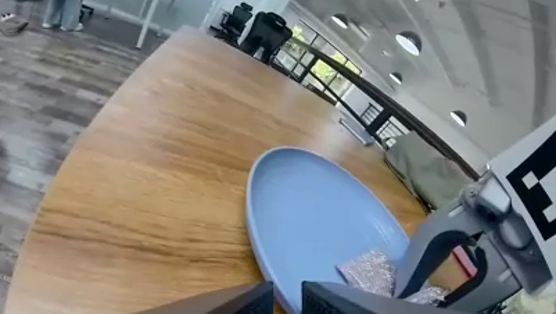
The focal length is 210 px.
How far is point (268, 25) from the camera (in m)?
2.004
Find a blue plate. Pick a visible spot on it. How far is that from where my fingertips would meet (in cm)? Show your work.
Where the fingertips would meet: at (305, 274), depth ≈ 11.0 cm
Blue plate: at (312, 217), depth ≈ 20.6 cm
Ahead = object depth - fingertip depth = 20.6 - 11.0 = 9.6 cm
Right of the fingertips ≈ 1.3 cm
Down from the fingertips ≈ -1.5 cm
Straight-line distance = sqrt(ahead^2 + right^2 + down^2) = sqrt(9.6^2 + 1.3^2 + (-1.5)^2) = 9.8 cm
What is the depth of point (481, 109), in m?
3.725
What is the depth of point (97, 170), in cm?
11.8
